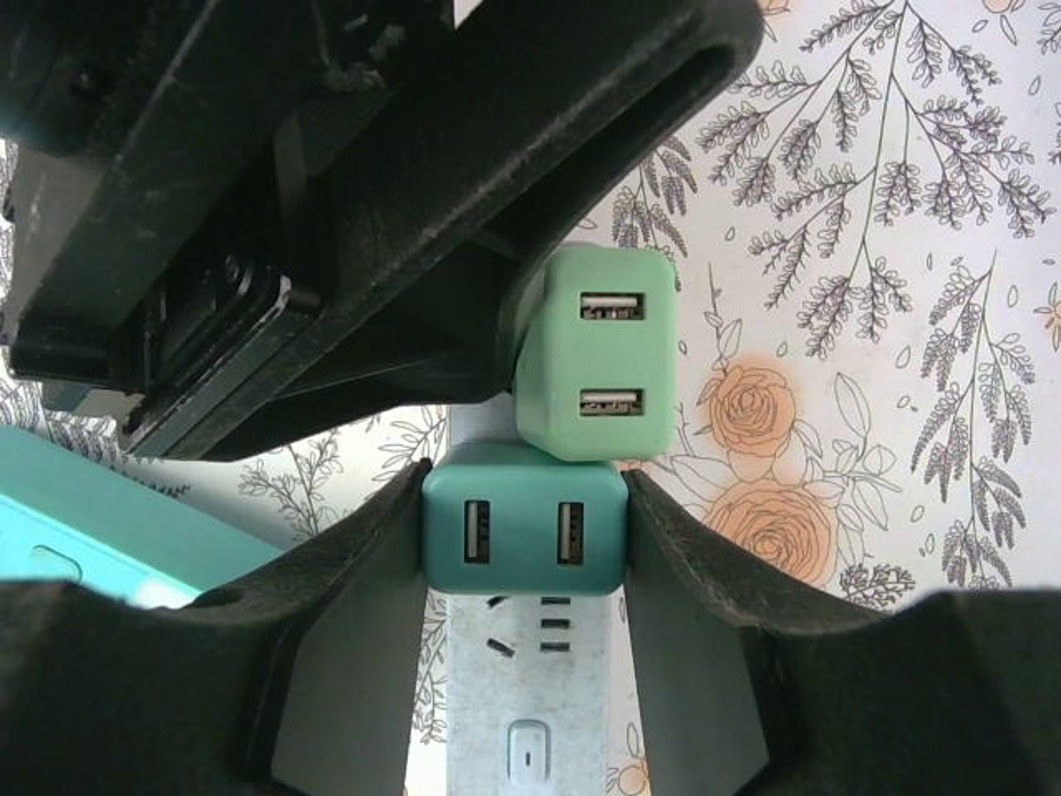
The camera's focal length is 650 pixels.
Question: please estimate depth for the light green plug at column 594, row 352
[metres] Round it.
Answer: 0.12m.

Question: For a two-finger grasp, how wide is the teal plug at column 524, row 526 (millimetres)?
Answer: 38mm.

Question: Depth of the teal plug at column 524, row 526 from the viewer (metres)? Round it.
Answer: 0.12m.

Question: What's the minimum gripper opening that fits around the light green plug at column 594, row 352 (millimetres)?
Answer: 32mm.

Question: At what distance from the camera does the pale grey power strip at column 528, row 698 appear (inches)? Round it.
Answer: 7in.

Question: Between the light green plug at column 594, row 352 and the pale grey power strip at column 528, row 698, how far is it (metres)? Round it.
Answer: 0.10m.

